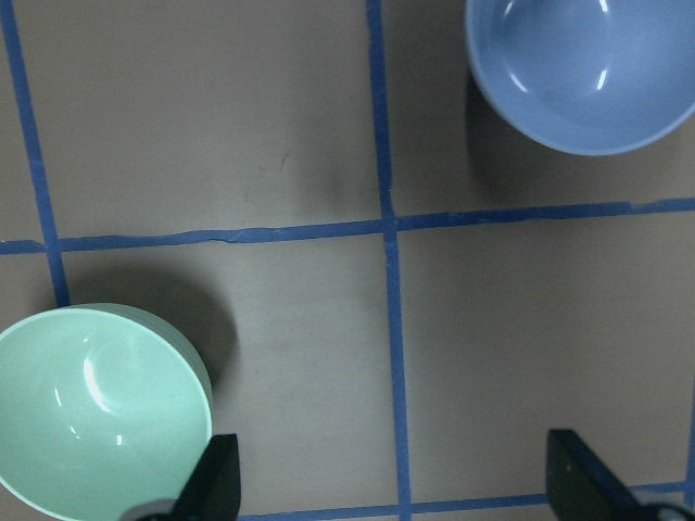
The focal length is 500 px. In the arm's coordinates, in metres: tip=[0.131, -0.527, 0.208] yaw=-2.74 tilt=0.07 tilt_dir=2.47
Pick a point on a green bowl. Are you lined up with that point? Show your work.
Green bowl: pixel (106, 395)
Going straight down, the gripper lands at: (359, 288)
Gap right in the image ≈ -0.187 m
Gap up in the image ≈ -0.073 m
Image right, in the arm's axes = (cos(yaw), sin(yaw)) = (cos(-2.74), sin(-2.74)) = (-0.920, -0.391)
Image up, in the arm's axes = (-sin(yaw), cos(yaw)) = (0.391, -0.920)
Move = gap right × image right + gap up × image up = -0.187 × (-0.920, -0.391) + (-0.073) × (0.391, -0.920) = (0.143, 0.140) m
Goal = tip + move = (0.131, -0.527) + (0.143, 0.140) = (0.274, -0.387) m
Length of the move = √(0.143² + 0.140²) = 0.200 m
Lined up (within 0.02 m)? 0.200 ≥ 0.02, so no
